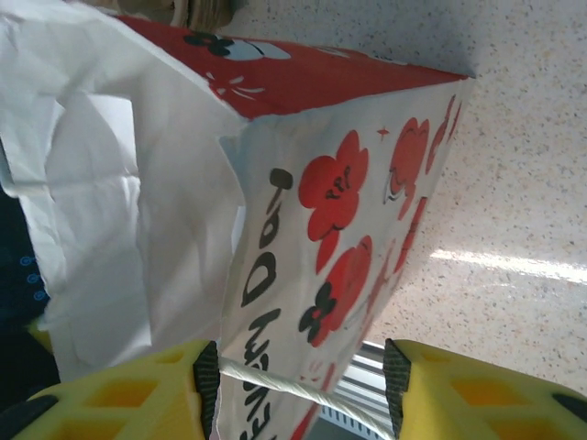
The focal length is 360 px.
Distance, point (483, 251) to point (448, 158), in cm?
about 8.5 centimetres
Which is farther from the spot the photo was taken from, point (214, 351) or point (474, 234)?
point (474, 234)
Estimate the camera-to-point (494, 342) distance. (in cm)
about 32.0 centimetres
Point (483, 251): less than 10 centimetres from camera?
no
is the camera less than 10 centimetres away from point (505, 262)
no
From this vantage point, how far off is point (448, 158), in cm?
about 29.4 centimetres
